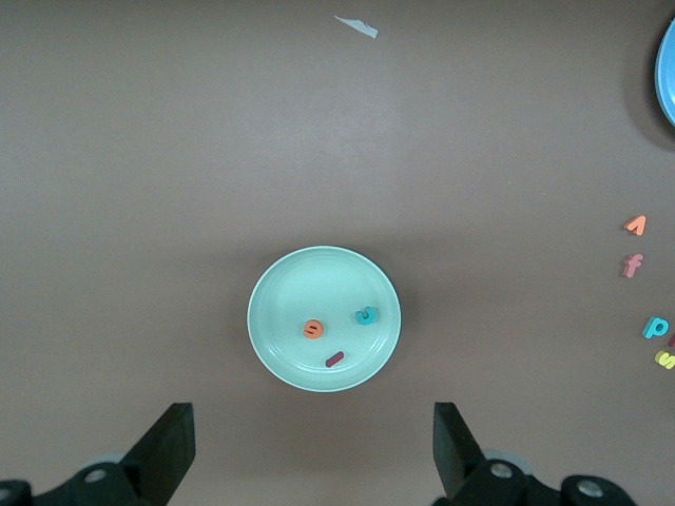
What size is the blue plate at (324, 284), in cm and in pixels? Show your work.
Real size ≈ 19.6 cm
Edges: (248, 318), (400, 318)
Size in pixels = 400 - 248 = 152 px
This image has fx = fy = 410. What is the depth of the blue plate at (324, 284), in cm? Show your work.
Distance = focal length × real size / size in pixels = 410 × 19.6 / 152 = 52.9 cm
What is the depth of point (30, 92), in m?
0.491
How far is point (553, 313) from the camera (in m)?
0.556
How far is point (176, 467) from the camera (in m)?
0.134
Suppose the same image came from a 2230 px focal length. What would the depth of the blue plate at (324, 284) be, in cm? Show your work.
Distance = focal length × real size / size in pixels = 2230 × 19.6 / 152 = 287.6 cm
